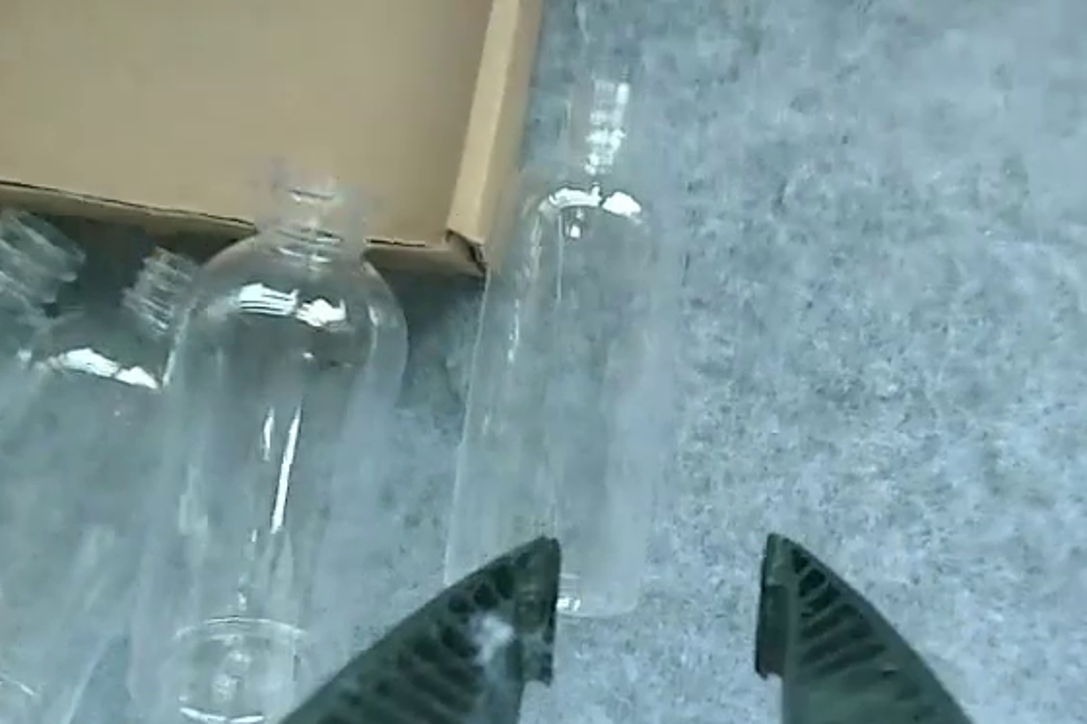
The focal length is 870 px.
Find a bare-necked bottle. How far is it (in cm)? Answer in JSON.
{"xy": [290, 344], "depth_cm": 16.0}
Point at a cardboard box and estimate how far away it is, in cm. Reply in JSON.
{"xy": [165, 66], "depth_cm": 21.0}
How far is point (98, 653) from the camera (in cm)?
20.3
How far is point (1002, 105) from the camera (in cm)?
21.1
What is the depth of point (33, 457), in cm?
20.5
